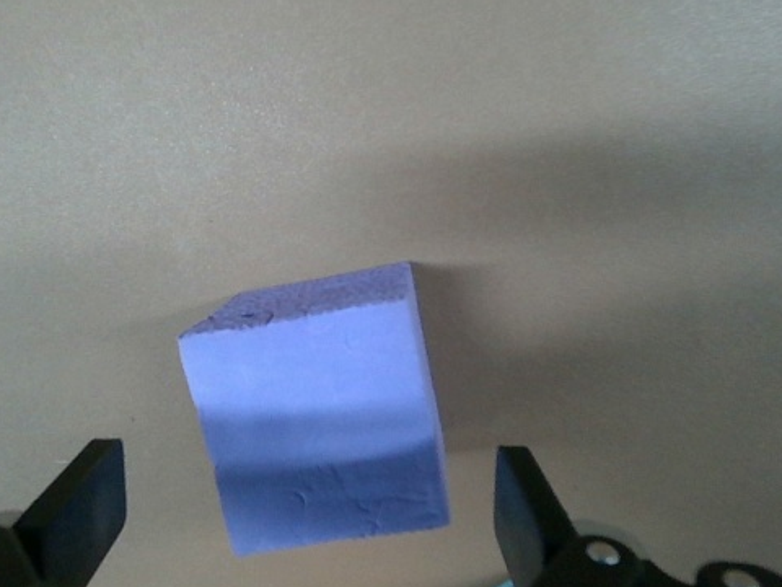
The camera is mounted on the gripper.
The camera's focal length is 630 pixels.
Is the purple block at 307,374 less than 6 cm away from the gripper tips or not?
yes

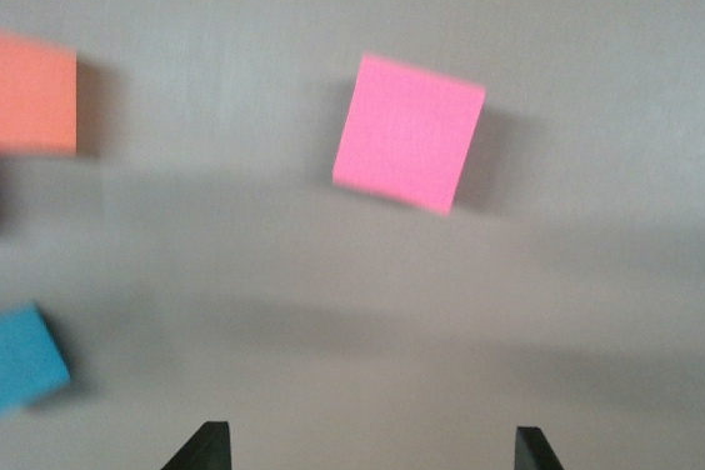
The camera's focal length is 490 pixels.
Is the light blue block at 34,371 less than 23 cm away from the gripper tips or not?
no

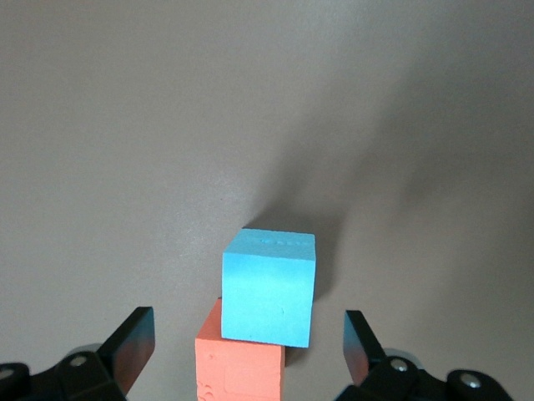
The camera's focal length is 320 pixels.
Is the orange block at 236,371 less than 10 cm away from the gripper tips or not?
yes

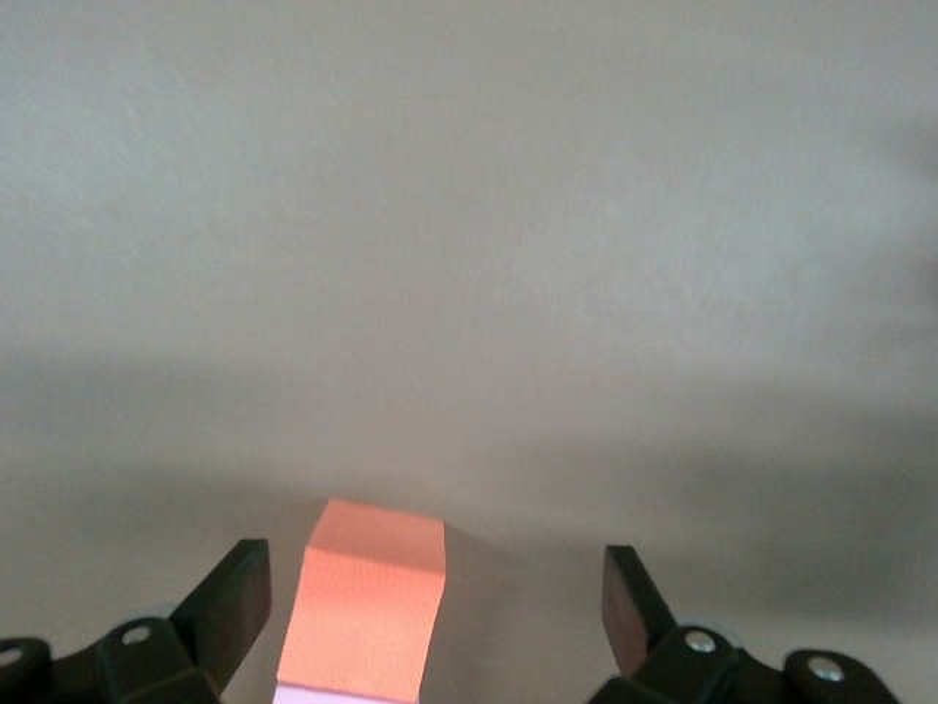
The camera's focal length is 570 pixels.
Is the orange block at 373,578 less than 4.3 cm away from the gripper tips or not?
no

